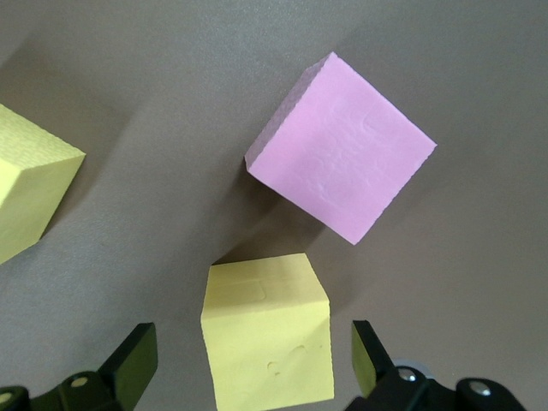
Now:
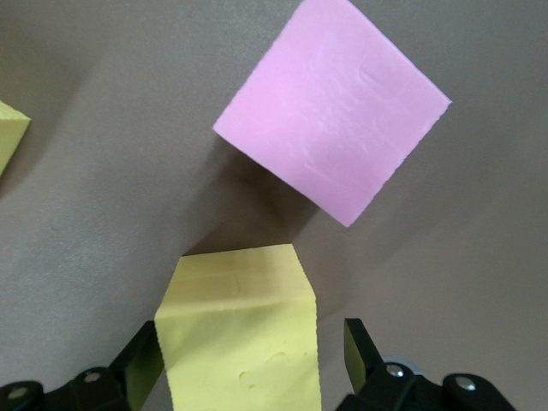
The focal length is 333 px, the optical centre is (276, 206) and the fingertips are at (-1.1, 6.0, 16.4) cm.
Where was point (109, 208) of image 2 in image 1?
[150, 226]
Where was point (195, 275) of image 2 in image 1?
[227, 282]
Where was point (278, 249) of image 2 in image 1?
[294, 258]
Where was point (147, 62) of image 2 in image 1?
[182, 104]
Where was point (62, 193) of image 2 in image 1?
[110, 215]
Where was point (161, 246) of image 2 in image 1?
[193, 257]
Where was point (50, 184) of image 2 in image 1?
[100, 207]
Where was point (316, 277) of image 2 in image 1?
[326, 281]
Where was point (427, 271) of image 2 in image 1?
[422, 274]
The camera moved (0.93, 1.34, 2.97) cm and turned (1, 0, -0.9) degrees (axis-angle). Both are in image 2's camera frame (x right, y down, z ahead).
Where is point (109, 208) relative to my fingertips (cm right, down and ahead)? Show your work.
In image 1: (150, 226)
Lens distortion: small
Without the rotation = (150, 226) rotated by (-1, 0, 0.9) degrees = (150, 230)
Shift in x = 150 - 109 = 41 px
Pixels from centre = 150 - 276 = -126 px
Depth = (focal length * move right - pixels from centre * move ahead) / shift = (333 * 0.93 - (-126) * 2.97) / 41 = (309.69 - (-374.22)) / 41 = 683.91 / 41 = 16.7 cm
Right of the camera = (x - centre x) * depth / focal length = (109 - 276) * 16.7 / 333 = -8.4 cm
Down from the camera = (y - centre y) * depth / focal length = (208 - 206) * 16.7 / 333 = 0.1 cm
Offset = (right, down, depth) - fingertips = (-8.4, 0.1, 16.7) - (-1.1, 6.0, 16.4) = (-7.3, -5.9, 0.3) cm
Between the fingers? no
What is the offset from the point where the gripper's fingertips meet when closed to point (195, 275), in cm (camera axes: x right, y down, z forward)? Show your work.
In image 1: (227, 282)
Lens distortion: small
Without the rotation = (227, 282) rotated by (-1, 0, 0.9) degrees = (226, 287)
Shift in x = 226 - 195 = 31 px
Pixels from centre = 226 - 276 = -50 px
Depth = (focal length * move right - pixels from centre * move ahead) / shift = (333 * 0.93 - (-50) * 2.97) / 31 = (309.69 - (-148.5)) / 31 = 458.19 / 31 = 14.8 cm
Right of the camera = (x - centre x) * depth / focal length = (195 - 276) * 14.8 / 333 = -3.6 cm
Down from the camera = (y - centre y) * depth / focal length = (275 - 206) * 14.8 / 333 = 3.1 cm
Offset = (right, down, depth) - fingertips = (-3.6, 3.1, 14.8) - (-1.1, 6.0, 16.4) = (-2.5, -2.9, -1.6) cm
Between the fingers? no
